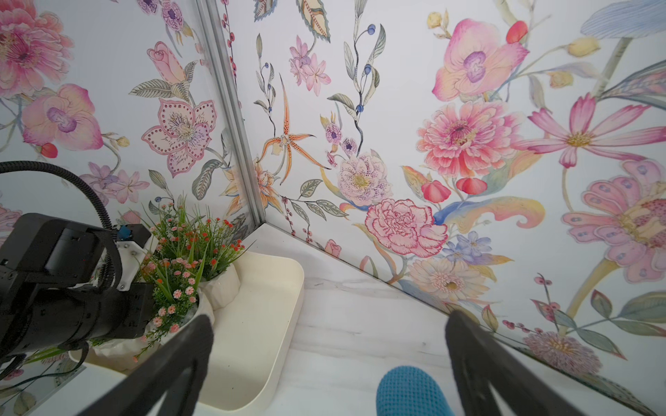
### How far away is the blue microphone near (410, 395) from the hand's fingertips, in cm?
8.0 centimetres.

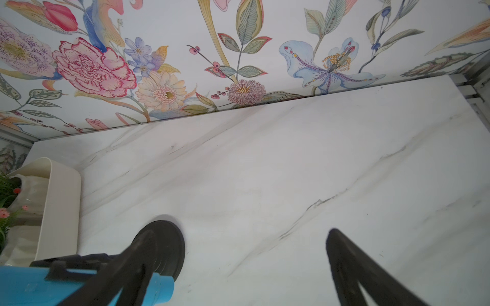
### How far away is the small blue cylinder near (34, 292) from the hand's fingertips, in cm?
16.9 centimetres.

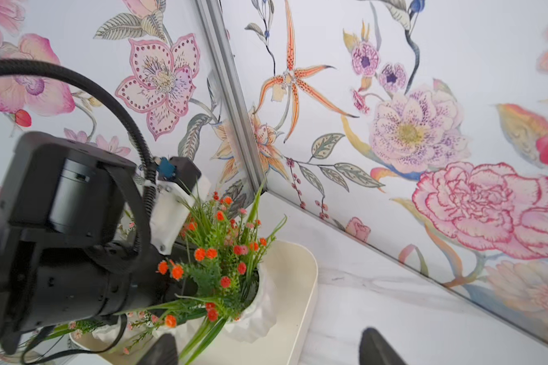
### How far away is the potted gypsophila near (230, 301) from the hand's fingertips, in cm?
18.7 centimetres.

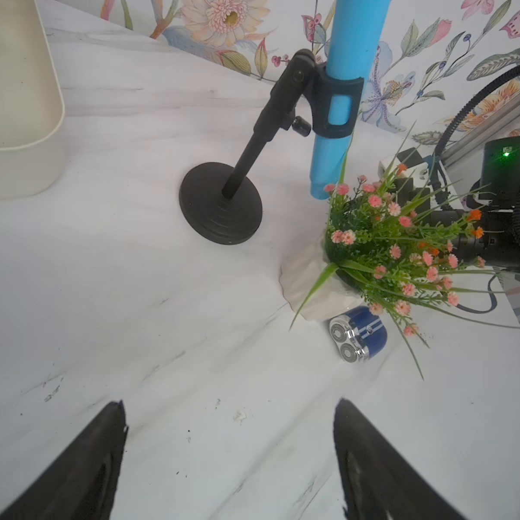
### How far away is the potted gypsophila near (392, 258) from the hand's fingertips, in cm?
21.1 centimetres.

